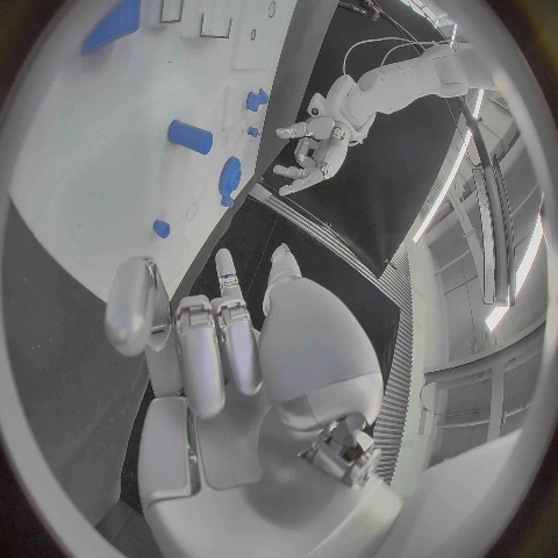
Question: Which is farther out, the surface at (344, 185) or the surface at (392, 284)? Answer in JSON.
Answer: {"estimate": "surface at (392, 284)"}

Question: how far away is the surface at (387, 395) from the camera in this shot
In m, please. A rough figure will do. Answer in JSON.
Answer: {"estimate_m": 0.88}

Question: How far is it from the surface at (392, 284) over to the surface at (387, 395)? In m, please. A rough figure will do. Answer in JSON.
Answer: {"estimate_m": 0.83}

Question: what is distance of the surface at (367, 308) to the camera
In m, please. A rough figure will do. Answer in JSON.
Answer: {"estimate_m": 0.99}

